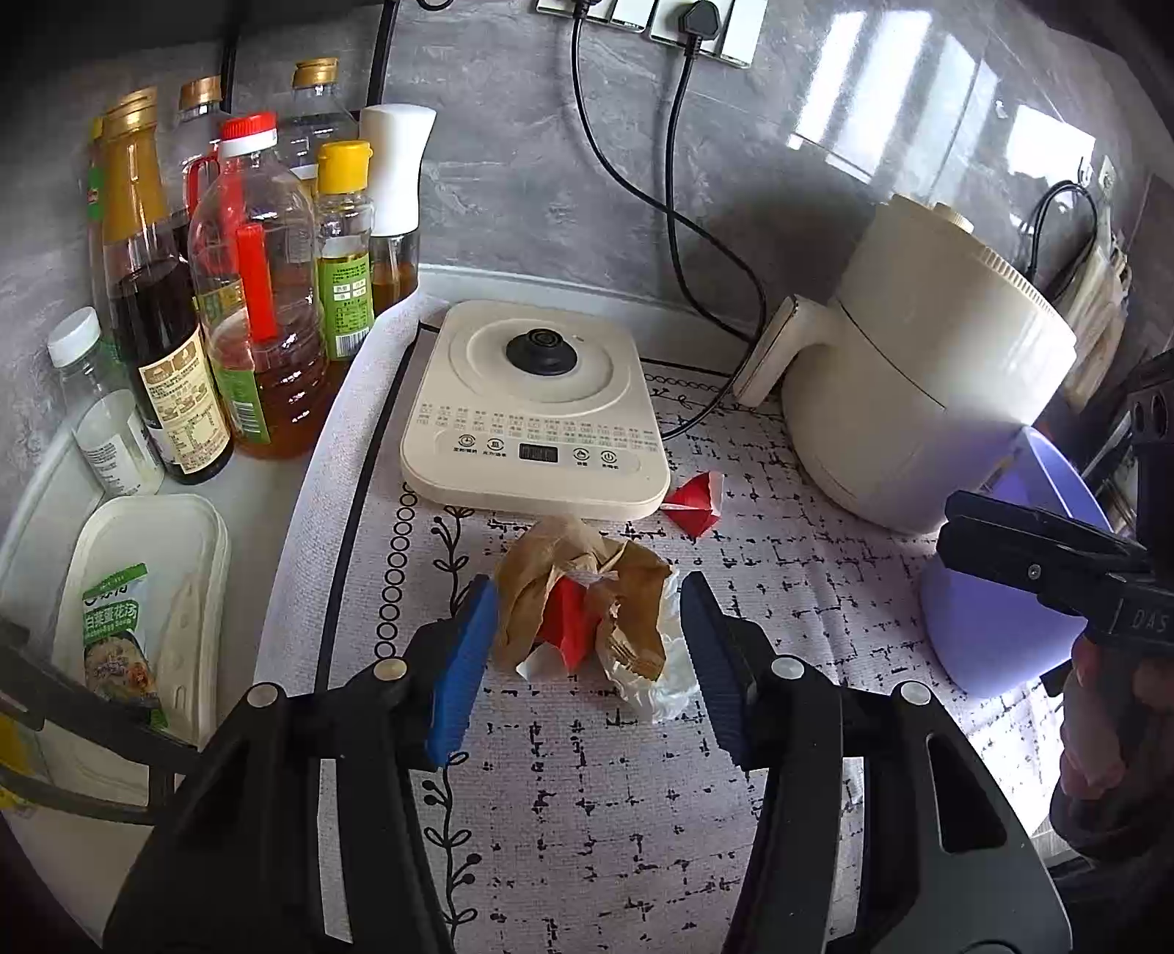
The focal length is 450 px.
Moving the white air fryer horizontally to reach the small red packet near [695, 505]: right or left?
left
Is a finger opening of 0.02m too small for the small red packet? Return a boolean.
true
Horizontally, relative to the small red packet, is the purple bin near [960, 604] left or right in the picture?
right
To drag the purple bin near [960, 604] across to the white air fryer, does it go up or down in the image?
up
